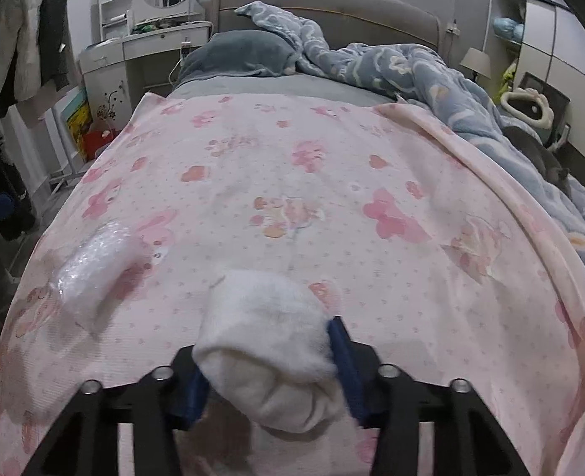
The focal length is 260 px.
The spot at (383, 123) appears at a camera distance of 399 millimetres.
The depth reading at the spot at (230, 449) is 82 millimetres.
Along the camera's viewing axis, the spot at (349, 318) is 138 millimetres out.
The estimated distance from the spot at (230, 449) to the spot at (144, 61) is 1774 millimetres.
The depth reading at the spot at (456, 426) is 45 millimetres.
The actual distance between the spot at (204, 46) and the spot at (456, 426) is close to 1053 millimetres.
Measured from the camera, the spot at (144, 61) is 1093 millimetres away.
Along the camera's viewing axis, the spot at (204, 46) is 697 millimetres out.
